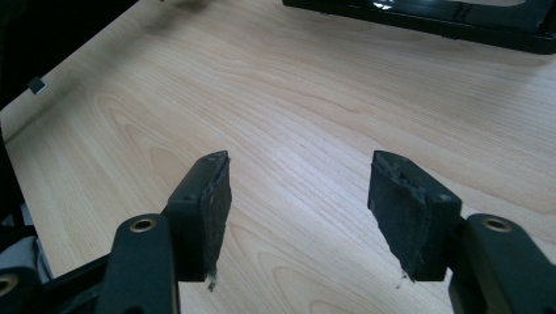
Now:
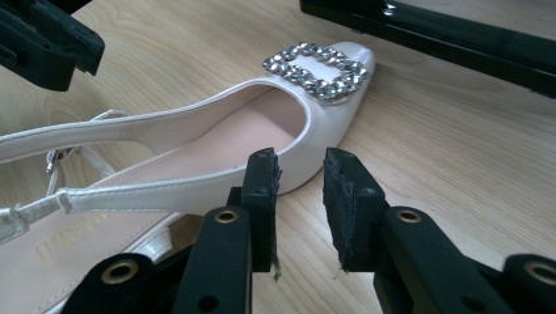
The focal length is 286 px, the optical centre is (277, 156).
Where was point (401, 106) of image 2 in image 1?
[355, 58]
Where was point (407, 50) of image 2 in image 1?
[360, 21]
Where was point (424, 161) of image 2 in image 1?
[370, 90]
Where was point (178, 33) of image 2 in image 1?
[190, 32]
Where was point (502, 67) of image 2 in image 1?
[422, 22]
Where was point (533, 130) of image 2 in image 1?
[442, 60]
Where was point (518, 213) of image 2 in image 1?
[429, 111]
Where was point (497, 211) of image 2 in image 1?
[416, 111]
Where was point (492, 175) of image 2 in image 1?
[414, 91]
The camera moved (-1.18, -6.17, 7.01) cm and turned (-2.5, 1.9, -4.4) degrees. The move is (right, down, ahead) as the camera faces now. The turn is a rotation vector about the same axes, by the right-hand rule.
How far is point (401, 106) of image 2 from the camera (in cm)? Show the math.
Match in image 1: (355, 58)
Lens distortion: small
With the camera's turn undone = (355, 58) rotated by (2.5, -1.9, 4.4) degrees = (354, 51)
Parallax in y = 51 - 106 = -55 px
Pixels from centre = 51 - 156 = -105 px
Depth = (focal length · move down - pixels from centre · move ahead) / parallax = (286 · (-6.17) - (-105) · 7.01) / (-55) = (-1764.62 - (-736.05)) / (-55) = -1028.57 / (-55) = 18.7 cm
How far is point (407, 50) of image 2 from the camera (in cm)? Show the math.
Match in image 1: (360, 21)
Lens distortion: small
With the camera's turn undone = (360, 21) rotated by (2.5, -1.9, 4.4) degrees = (362, 13)
Parallax in x = 362 - 407 = -45 px
Pixels from centre = 362 - 277 = 85 px
Depth = (focal length · move right - pixels from centre · move ahead) / parallax = (286 · (-1.18) - 85 · 7.01) / (-45) = (-337.48 - 595.85) / (-45) = -933.33 / (-45) = 20.7 cm
